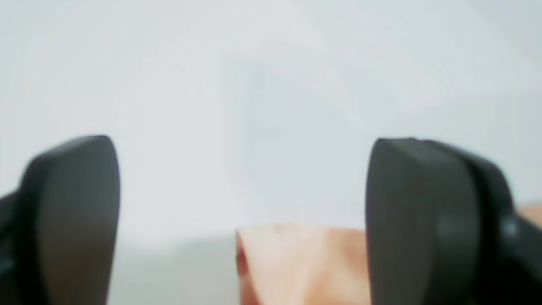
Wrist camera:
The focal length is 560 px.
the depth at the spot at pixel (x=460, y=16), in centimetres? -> 20.3 centimetres
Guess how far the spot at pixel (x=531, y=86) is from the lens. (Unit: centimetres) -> 19.0 centimetres
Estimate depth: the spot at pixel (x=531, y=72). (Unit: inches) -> 7.5 inches
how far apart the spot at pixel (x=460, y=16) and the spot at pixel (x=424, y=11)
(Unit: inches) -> 0.5 inches
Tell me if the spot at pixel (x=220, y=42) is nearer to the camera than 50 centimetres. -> yes
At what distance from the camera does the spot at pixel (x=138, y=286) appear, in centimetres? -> 22.1 centimetres
